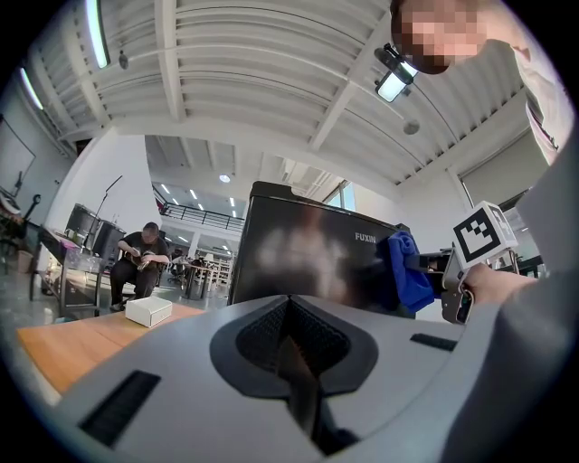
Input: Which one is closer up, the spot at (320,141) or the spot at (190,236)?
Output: The spot at (320,141).
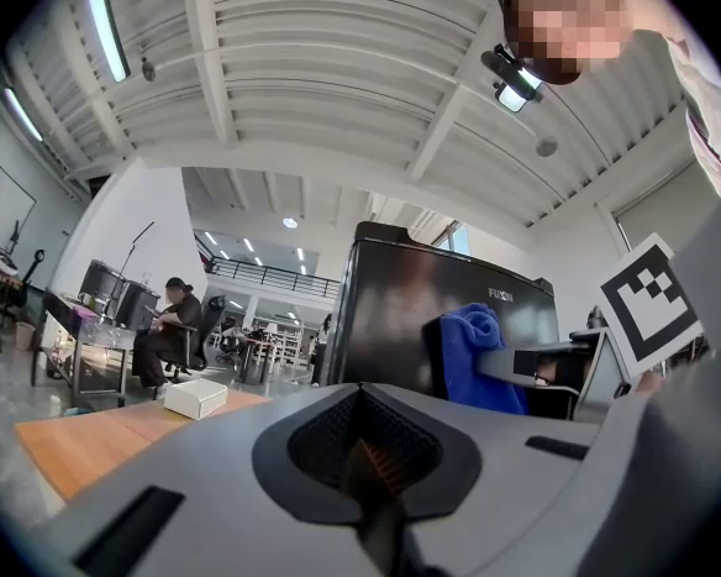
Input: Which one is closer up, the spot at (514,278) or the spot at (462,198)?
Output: The spot at (514,278).
